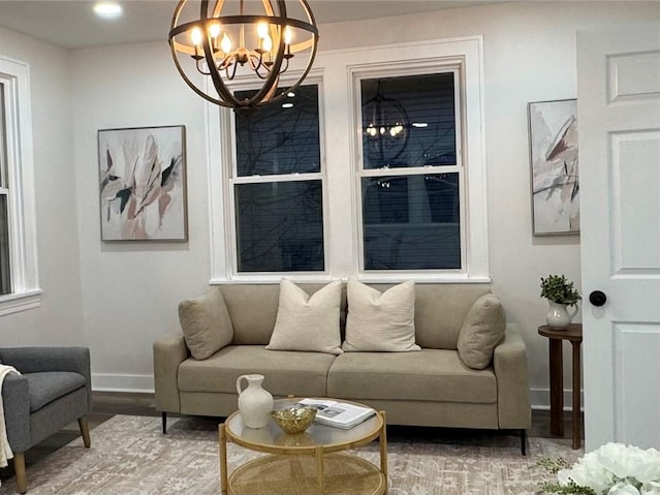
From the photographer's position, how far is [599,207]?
2.90 meters

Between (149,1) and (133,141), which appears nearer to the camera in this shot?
(149,1)

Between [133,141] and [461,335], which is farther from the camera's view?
[133,141]

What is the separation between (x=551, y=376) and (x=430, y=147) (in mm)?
1732

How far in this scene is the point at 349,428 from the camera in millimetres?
2924

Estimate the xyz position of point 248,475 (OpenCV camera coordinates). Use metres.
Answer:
(-0.39, 1.10, 3.12)

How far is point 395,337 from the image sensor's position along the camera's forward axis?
13.2 feet

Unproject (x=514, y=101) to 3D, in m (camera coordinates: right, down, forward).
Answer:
(1.22, -0.96, 4.28)

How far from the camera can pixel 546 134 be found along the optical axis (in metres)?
4.20

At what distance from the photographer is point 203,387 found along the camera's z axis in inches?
154

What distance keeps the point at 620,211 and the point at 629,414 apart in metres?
0.92

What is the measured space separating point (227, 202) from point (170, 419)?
159 centimetres

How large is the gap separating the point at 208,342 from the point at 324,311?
76 centimetres

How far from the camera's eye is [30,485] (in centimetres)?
331

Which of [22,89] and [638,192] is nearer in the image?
[638,192]

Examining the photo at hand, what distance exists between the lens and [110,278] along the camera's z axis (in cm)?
506

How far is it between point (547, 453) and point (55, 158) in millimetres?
3931

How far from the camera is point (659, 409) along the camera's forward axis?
2896mm

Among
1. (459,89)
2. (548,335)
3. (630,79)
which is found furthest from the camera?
(459,89)

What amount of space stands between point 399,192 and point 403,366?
139 centimetres

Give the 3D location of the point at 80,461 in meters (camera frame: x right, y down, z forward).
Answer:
(-1.39, 1.19, 3.60)

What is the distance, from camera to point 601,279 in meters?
2.90

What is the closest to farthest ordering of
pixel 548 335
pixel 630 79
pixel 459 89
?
1. pixel 630 79
2. pixel 548 335
3. pixel 459 89
